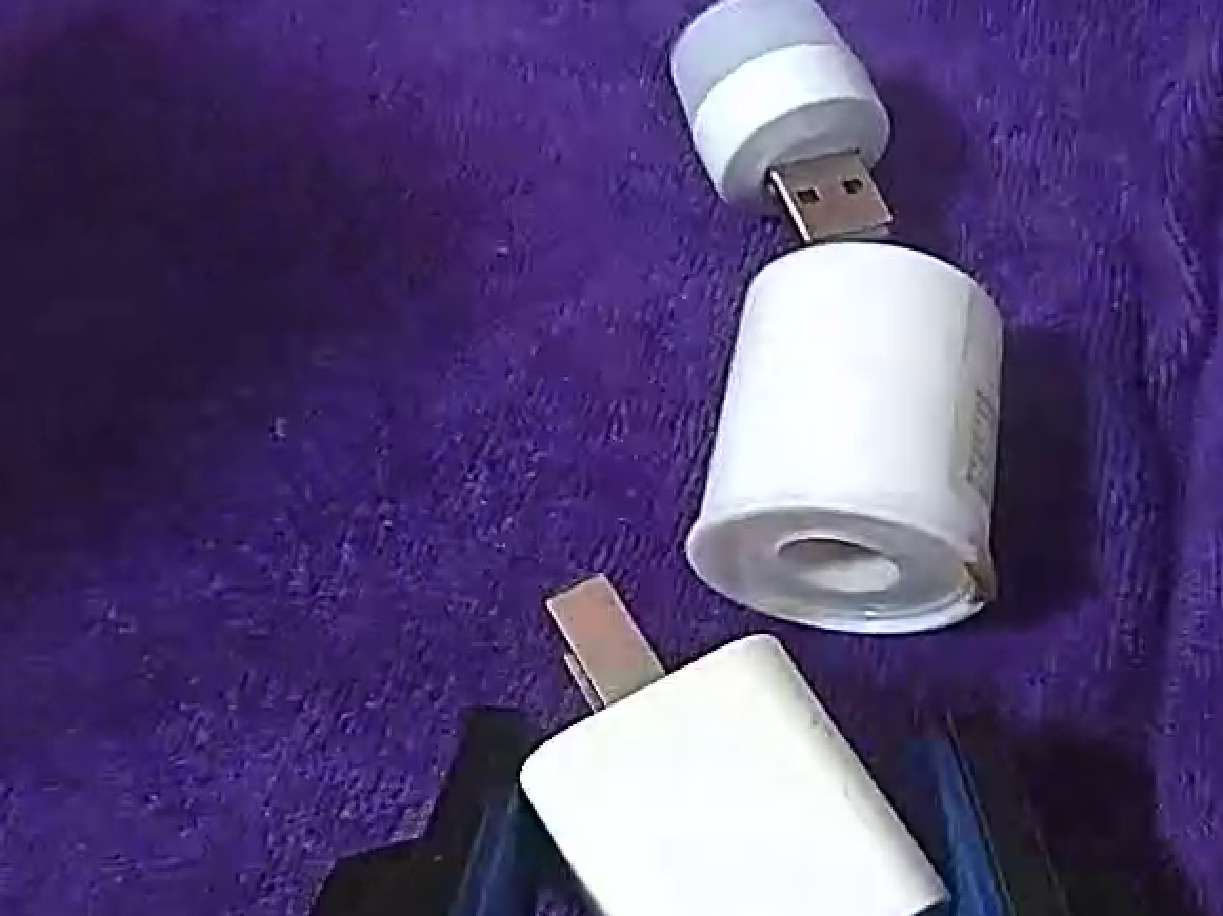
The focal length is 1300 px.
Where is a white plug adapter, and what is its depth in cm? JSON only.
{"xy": [733, 837], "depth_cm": 9.9}
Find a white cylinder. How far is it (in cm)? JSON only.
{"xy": [853, 445], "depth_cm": 11.9}
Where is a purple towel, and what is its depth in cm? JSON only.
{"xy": [198, 354], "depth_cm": 15.9}
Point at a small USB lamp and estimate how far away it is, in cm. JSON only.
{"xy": [771, 100], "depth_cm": 14.9}
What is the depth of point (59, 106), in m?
0.184
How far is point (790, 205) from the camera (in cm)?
15.4
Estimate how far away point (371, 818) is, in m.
0.128
